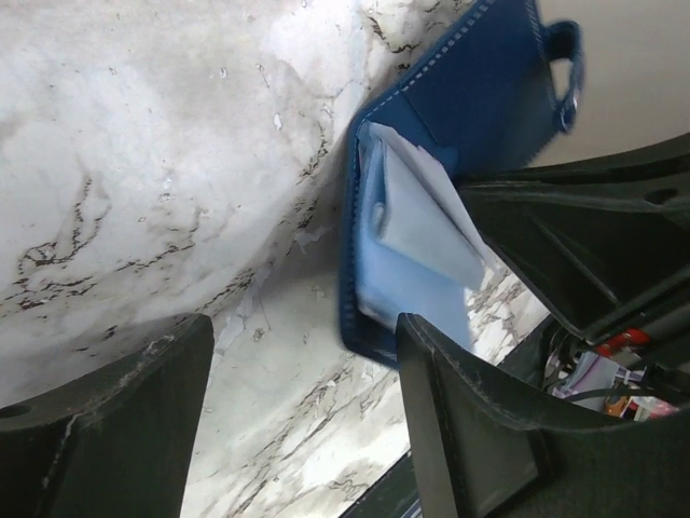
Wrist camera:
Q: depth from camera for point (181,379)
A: Around 113mm.
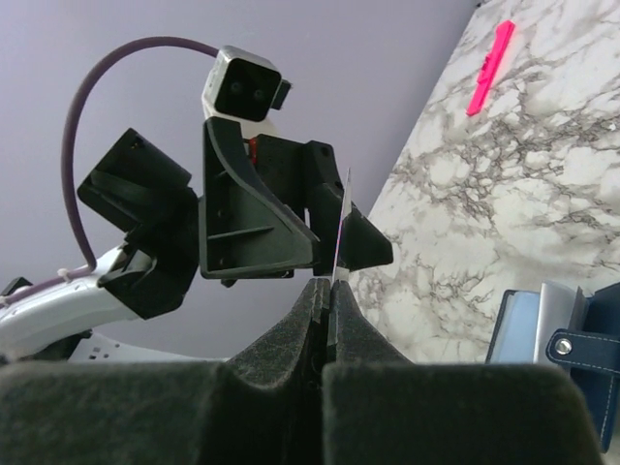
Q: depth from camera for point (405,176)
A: Around 732mm.
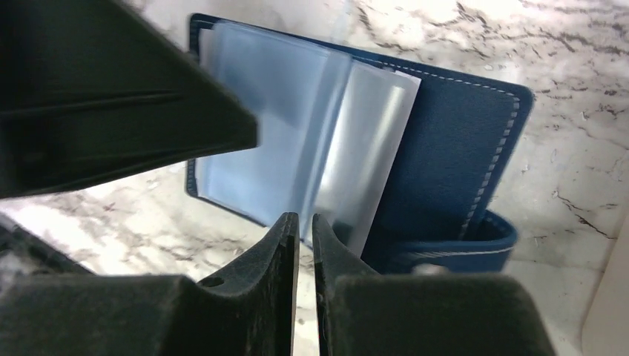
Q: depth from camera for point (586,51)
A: Around 113mm.
